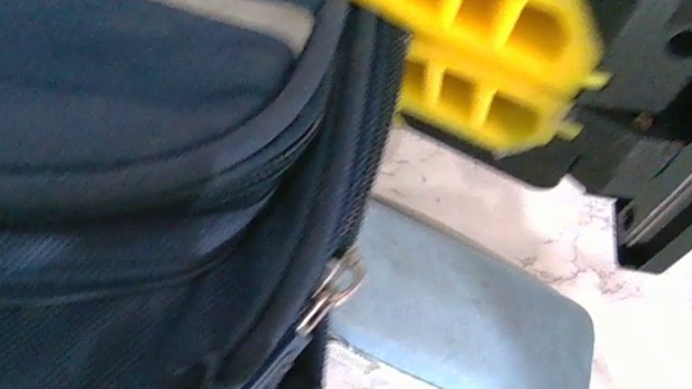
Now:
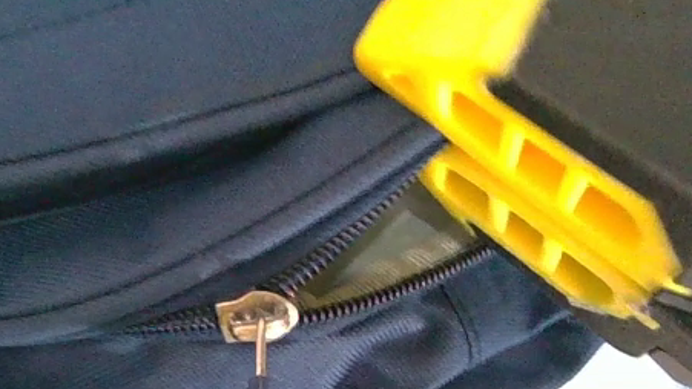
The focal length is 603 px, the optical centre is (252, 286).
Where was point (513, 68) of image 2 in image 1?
moved
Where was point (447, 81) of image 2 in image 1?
moved
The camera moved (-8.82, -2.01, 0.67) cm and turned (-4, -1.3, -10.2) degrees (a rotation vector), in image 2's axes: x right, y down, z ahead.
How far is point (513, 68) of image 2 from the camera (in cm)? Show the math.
Same point in image 1: it moved, so can't triangulate
Depth by eye ≈ 7.9 cm
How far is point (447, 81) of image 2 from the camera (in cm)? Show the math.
Same point in image 1: it moved, so can't triangulate
Depth by eye ≈ 8.9 cm
